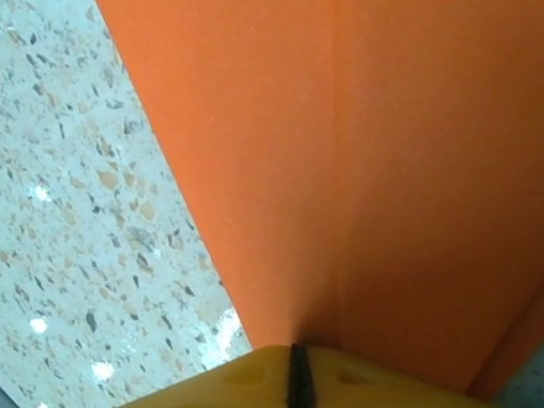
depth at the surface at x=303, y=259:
0.08 metres
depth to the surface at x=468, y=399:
0.07 metres
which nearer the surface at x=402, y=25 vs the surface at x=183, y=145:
the surface at x=402, y=25
